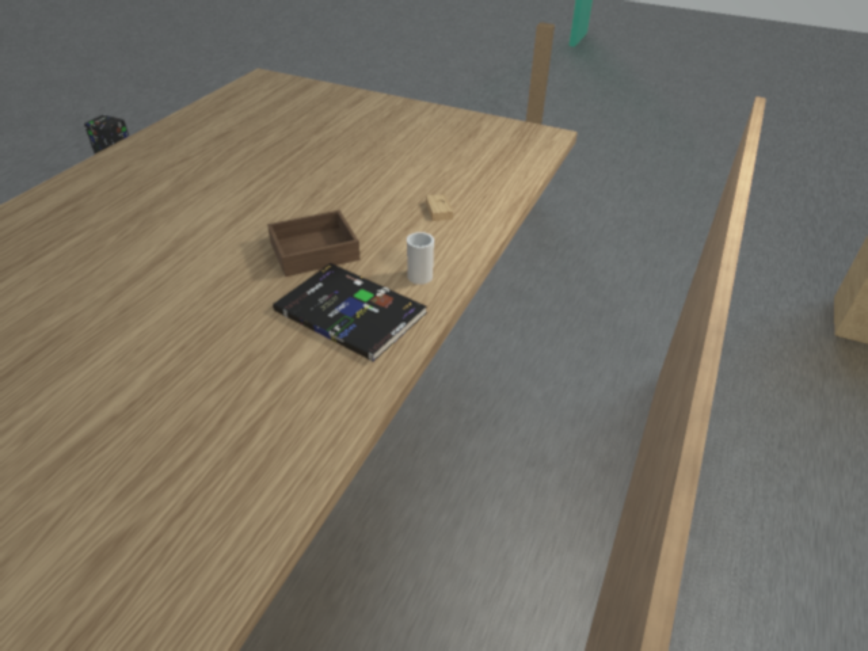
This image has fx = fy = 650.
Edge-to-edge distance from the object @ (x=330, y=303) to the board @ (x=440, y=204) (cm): 23.3
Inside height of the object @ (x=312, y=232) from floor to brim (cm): 3.4
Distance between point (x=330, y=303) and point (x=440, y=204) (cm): 35.8
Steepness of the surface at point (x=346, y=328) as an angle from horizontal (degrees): 0
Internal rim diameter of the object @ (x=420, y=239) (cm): 3.9
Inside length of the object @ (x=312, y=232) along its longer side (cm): 12.3
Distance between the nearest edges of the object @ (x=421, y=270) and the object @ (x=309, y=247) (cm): 9.5
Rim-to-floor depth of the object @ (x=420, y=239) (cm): 7.0
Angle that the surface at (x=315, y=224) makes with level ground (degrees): 88
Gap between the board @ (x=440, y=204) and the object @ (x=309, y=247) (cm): 17.1
